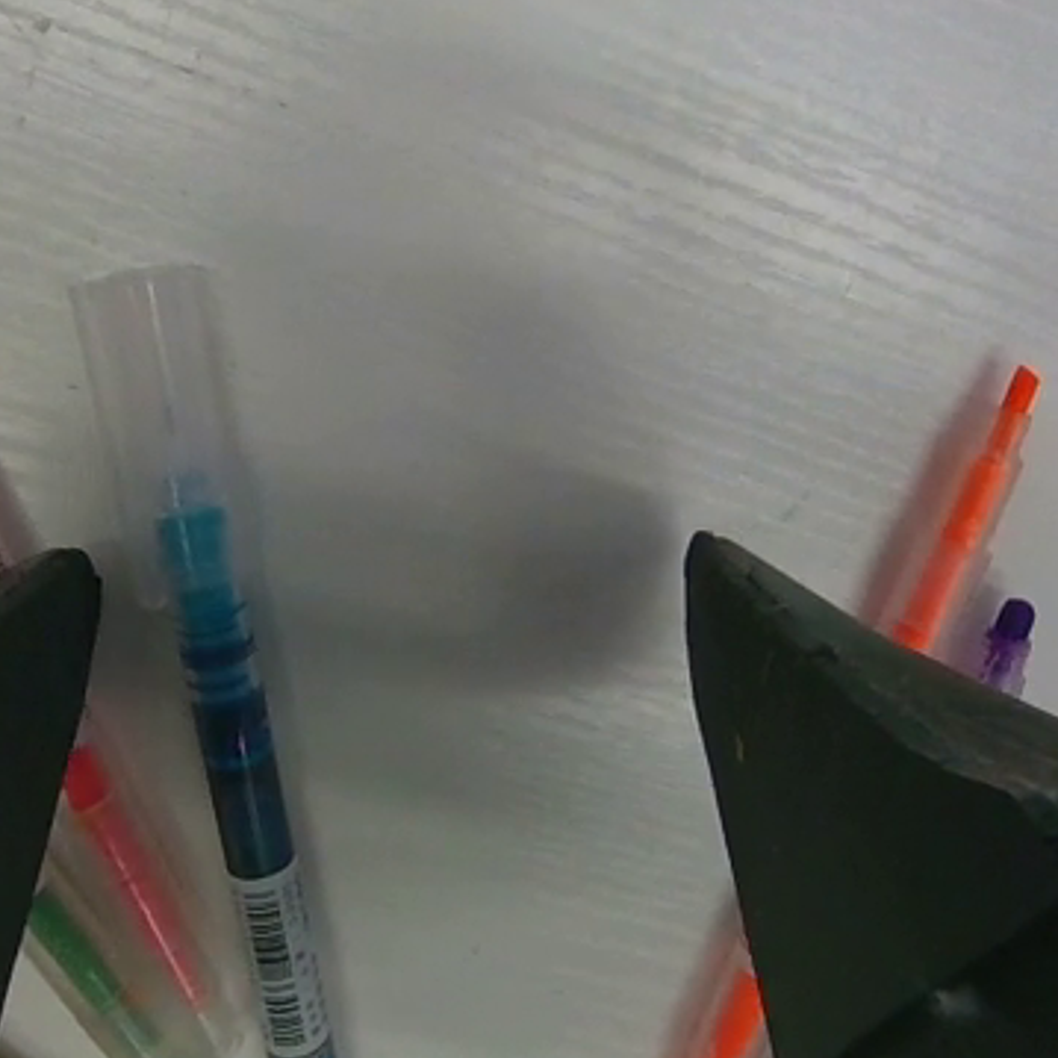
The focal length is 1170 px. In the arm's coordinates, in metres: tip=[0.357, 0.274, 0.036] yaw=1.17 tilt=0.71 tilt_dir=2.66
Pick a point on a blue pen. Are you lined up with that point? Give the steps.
Blue pen: pixel (148, 331)
Where the gripper would land if lowered straight down: (384, 558)
Offset right in the image ≈ -0.028 m
Offset up in the image ≈ 0.031 m
Image right, in the arm's axes = (cos(yaw), sin(yaw)) = (cos(1.17), sin(1.17)) = (0.390, 0.921)
Image up, in the arm's axes = (-sin(yaw), cos(yaw)) = (-0.921, 0.390)
Move = offset right × image right + offset up × image up = -0.028 × (0.390, 0.921) + 0.031 × (-0.921, 0.390) = (-0.039, -0.014) m
Goal = tip + move = (0.357, 0.274) + (-0.039, -0.014) = (0.318, 0.260) m
Distance to move = √((-0.039)² + (-0.014)²) = 0.041 m
Lined up (within 0.02 m)? 0.041 ≥ 0.02, so no
